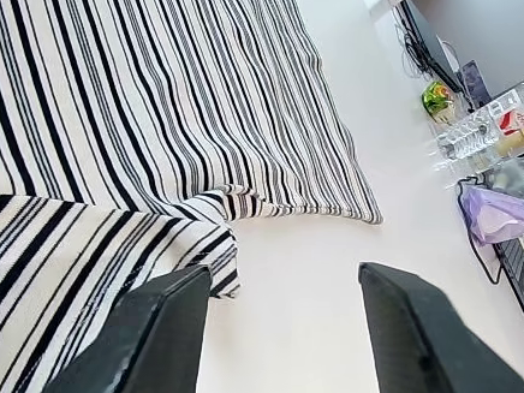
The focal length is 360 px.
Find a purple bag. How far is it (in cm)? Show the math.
Position in the image: (499, 218)
Edge pixels: (496, 192), (496, 242)
Size in the image = 242 - 192 = 50 px
Actual size ~ 9.0 cm
Distance = focal length * actual size / size in the image = 360 * 9.0 / 50 = 64.8 cm
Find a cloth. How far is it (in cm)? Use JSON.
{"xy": [119, 100], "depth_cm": 18.5}
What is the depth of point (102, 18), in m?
0.196
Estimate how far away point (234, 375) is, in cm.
17.9
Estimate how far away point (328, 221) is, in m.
0.298
